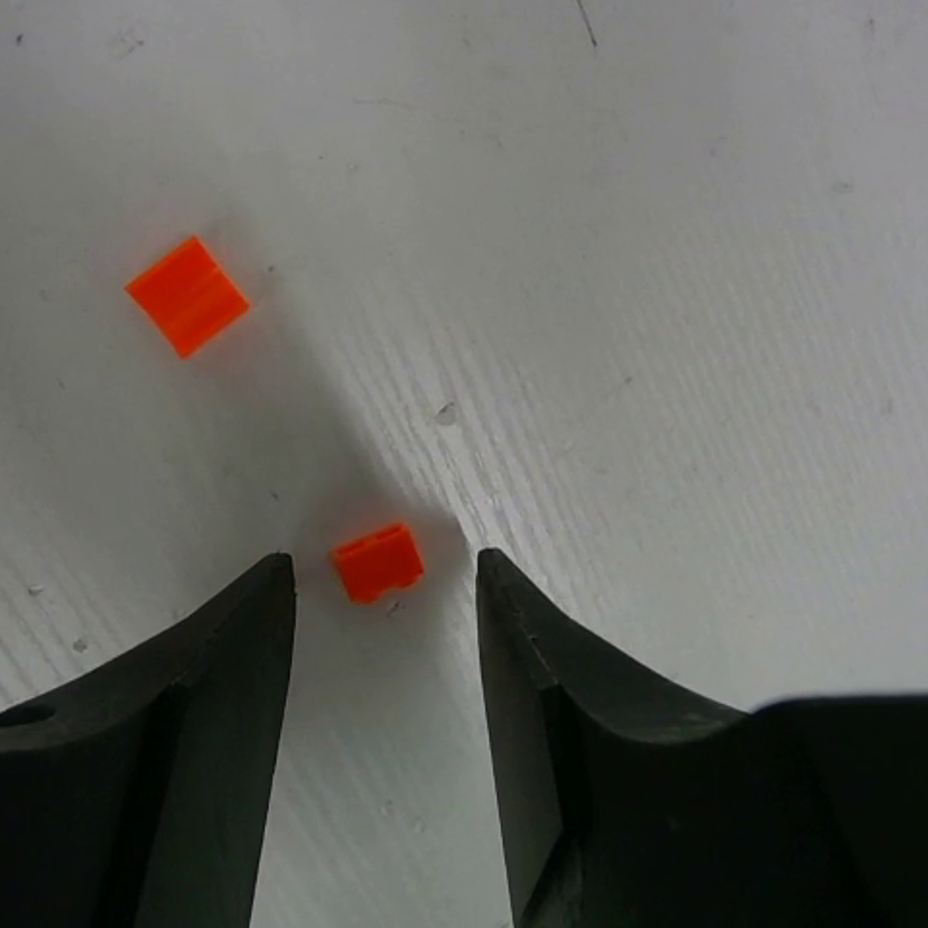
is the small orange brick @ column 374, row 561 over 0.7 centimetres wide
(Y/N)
Y.
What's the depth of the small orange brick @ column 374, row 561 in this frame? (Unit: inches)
6
